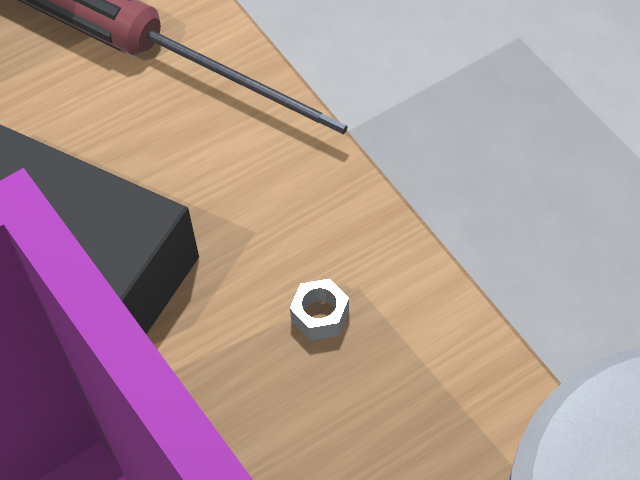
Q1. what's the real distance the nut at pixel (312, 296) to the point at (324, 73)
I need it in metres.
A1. 1.09 m

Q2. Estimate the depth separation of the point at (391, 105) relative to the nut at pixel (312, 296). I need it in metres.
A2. 1.04 m

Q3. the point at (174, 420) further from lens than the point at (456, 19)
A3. no

